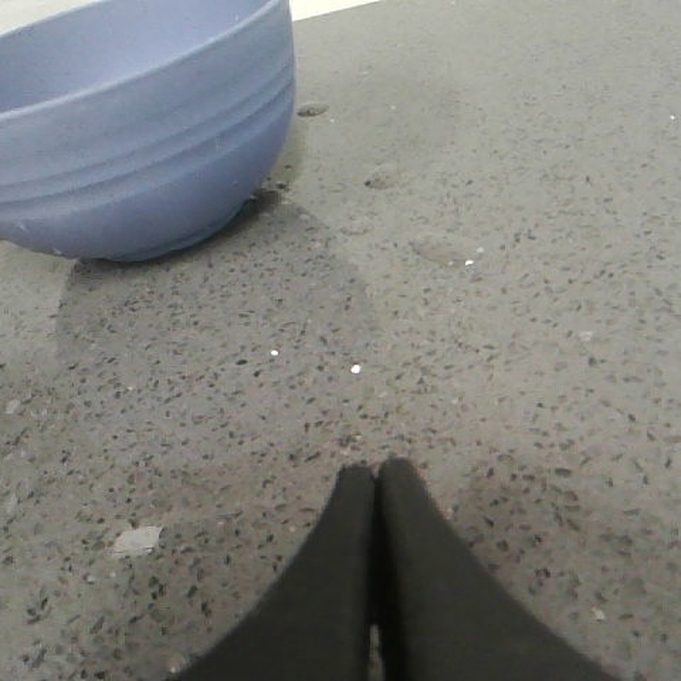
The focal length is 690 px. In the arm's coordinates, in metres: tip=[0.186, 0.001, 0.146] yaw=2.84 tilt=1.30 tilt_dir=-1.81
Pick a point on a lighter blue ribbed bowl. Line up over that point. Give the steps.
Lighter blue ribbed bowl: pixel (111, 128)
Going straight down, the gripper lands at: (420, 608)
Gap right in the picture ≈ -0.068 m
Gap up in the picture ≈ 0.120 m
Picture right, in the arm's axes = (cos(yaw), sin(yaw)) = (cos(2.84), sin(2.84)) = (-0.955, 0.297)
Picture up, in the arm's axes = (-sin(yaw), cos(yaw)) = (-0.297, -0.955)
Move = gap right × picture right + gap up × picture up = -0.068 × (-0.955, 0.297) + 0.120 × (-0.297, -0.955) = (0.029, -0.135) m
Goal = tip + move = (0.186, 0.001) + (0.029, -0.135) = (0.215, -0.134) m
Length of the move = √(0.029² + (-0.135)²) = 0.138 m
Lined up already (within 0.02 m)? 0.138 ≥ 0.02, so no
